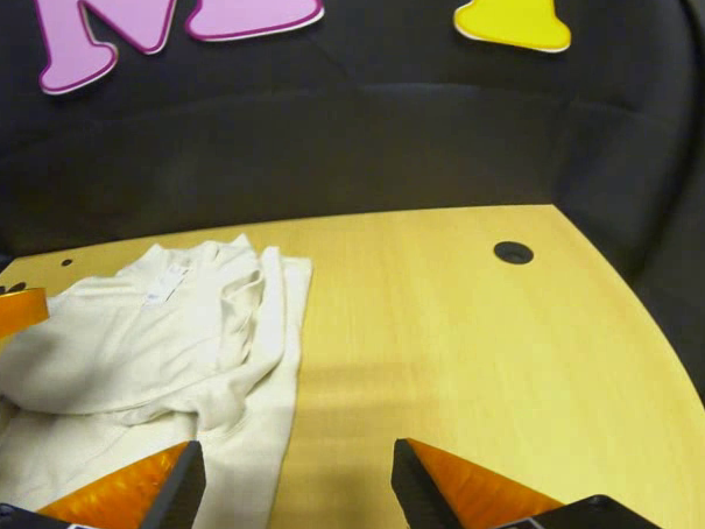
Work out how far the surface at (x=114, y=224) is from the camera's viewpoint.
About 554 millimeters.
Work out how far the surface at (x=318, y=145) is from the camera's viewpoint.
About 475 millimeters.
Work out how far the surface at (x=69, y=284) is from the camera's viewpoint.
About 499 millimeters.
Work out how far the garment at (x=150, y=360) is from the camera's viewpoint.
About 329 millimeters.
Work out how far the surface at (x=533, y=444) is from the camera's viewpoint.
About 244 millimeters.
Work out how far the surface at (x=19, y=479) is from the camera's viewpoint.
About 189 millimeters.
